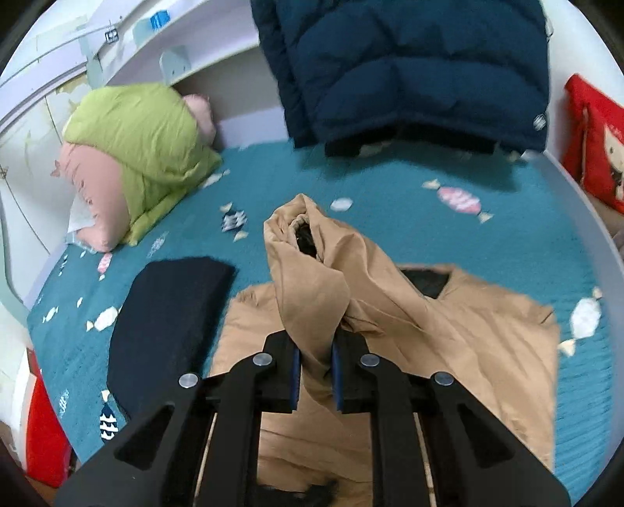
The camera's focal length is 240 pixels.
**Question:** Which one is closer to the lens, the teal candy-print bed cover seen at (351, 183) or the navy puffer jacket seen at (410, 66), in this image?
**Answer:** the navy puffer jacket

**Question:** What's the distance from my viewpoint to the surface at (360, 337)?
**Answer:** 3.6 in

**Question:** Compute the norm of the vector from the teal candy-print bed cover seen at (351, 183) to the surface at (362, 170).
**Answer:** 2.7 in

